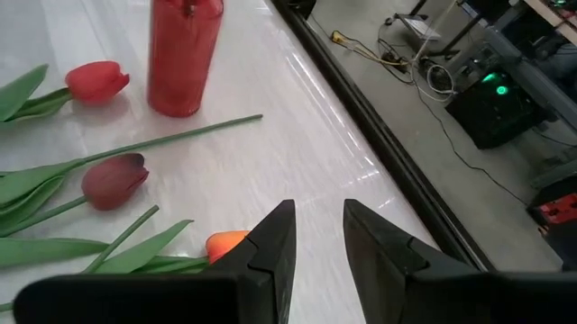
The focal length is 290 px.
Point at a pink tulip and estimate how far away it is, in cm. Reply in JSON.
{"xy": [113, 179], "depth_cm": 21.1}
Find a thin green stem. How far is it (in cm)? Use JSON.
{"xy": [142, 219], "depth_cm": 22.0}
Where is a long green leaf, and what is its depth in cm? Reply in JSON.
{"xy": [16, 91], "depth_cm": 20.1}
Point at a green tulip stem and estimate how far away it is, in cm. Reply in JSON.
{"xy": [55, 211], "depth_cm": 20.3}
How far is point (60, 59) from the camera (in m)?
0.272
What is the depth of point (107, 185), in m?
0.208
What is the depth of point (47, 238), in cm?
19.7
